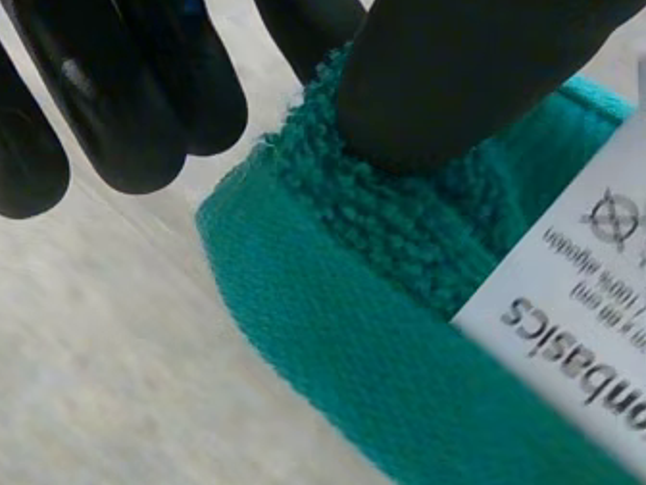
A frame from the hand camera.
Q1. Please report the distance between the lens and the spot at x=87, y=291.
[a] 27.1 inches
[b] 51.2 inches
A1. a

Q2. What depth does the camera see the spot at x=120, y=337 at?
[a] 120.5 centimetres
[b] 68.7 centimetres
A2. b

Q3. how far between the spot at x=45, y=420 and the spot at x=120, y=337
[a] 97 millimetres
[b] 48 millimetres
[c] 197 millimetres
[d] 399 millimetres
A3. a

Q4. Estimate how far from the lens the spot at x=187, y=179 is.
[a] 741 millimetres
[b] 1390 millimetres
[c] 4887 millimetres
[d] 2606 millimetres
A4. a

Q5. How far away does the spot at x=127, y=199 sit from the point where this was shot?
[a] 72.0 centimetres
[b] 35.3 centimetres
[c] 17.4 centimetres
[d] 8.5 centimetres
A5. a

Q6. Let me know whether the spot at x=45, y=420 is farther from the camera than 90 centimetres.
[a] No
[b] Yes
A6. a

